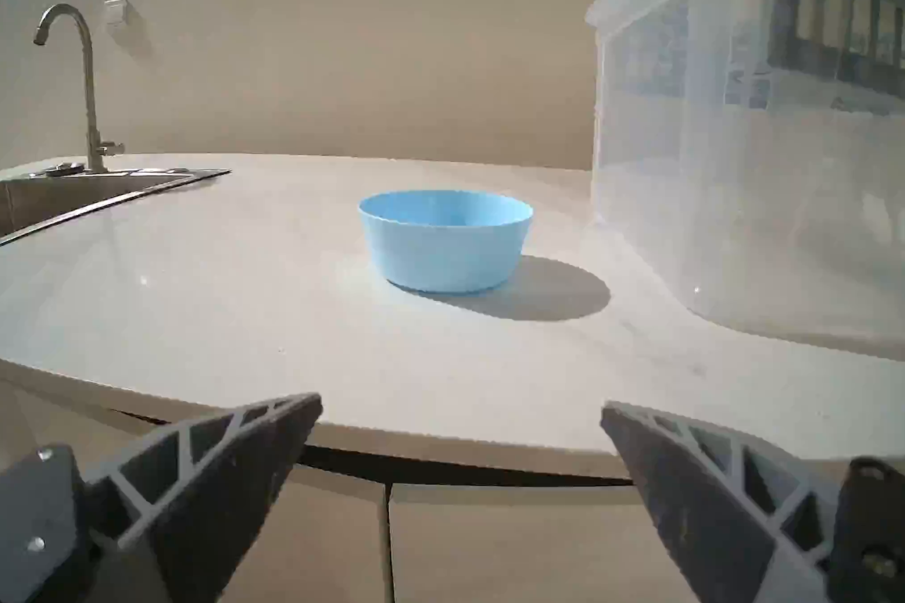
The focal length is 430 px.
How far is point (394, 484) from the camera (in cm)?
15.5
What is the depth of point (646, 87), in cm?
32.0
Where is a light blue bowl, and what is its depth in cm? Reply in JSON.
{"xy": [435, 241], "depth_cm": 24.6}
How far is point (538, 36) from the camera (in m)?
1.039
